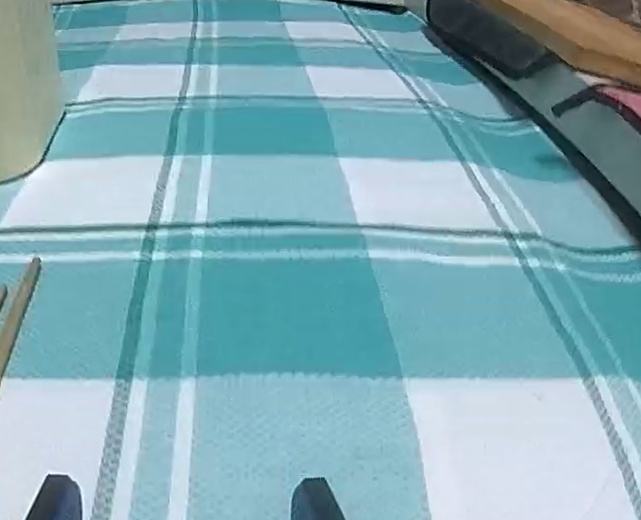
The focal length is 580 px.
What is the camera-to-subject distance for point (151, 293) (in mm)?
225

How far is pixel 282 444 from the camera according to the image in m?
0.174

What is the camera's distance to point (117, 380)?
7.34 inches

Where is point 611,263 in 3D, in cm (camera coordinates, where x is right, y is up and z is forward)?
(16.0, 0.3, 28.9)

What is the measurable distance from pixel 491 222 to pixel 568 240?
0.154 ft

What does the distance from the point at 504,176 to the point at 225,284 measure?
0.673ft

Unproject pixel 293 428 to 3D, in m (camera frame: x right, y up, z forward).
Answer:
(-0.008, -0.054, 0.180)

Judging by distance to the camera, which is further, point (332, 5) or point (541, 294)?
point (332, 5)

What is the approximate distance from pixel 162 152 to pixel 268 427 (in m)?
0.202

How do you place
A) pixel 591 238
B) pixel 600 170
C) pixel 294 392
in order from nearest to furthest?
pixel 294 392, pixel 591 238, pixel 600 170

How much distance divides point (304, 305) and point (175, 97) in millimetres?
239

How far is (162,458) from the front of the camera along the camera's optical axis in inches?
6.46

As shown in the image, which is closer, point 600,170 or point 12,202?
point 12,202

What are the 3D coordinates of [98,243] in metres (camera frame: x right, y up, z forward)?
(-0.100, 0.009, 0.249)

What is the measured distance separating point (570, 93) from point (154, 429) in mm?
351

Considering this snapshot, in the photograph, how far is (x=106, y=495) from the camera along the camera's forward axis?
0.492 feet

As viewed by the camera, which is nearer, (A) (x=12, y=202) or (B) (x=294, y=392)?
(B) (x=294, y=392)

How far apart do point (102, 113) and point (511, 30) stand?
338 mm

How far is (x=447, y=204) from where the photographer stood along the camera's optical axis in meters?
0.310

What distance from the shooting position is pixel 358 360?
8.20 inches

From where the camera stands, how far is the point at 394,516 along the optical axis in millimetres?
158

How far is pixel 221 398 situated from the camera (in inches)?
7.34

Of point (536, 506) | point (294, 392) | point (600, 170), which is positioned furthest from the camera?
point (600, 170)
